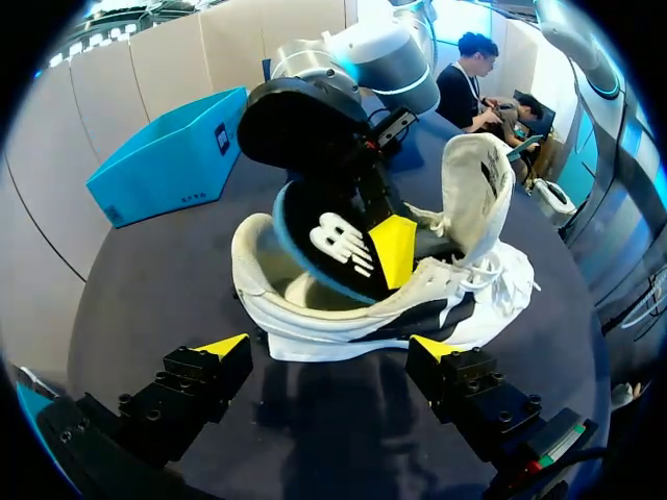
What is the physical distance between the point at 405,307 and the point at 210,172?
0.336m

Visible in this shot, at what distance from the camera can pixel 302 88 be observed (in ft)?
0.366

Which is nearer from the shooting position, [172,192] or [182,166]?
[182,166]

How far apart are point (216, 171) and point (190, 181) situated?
4.9cm

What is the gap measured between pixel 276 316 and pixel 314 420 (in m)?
0.108

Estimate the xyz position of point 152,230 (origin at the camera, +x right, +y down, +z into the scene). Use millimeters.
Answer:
(-319, -43, 296)

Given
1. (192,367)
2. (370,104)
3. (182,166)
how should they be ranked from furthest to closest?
1. (370,104)
2. (182,166)
3. (192,367)

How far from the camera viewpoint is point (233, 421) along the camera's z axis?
14.2cm

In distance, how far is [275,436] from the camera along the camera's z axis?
136 millimetres

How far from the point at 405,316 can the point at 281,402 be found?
0.430ft

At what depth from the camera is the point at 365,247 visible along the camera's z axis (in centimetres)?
12.7

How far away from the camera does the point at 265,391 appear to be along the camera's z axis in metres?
0.162

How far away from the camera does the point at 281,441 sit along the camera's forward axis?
0.134 m

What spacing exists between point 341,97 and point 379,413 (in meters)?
0.265

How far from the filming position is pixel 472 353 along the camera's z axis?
0.220 ft

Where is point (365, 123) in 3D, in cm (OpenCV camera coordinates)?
(2.5, -9.7, 14.1)

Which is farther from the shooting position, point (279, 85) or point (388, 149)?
point (388, 149)

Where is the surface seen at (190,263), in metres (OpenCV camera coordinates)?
(-0.188, 0.011, 0.250)

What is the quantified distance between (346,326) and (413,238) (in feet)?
0.209

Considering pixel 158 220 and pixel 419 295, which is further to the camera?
pixel 158 220

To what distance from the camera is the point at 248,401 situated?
15.5cm

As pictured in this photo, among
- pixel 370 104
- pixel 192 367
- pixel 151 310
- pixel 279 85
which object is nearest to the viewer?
pixel 192 367

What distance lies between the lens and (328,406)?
15.4 cm
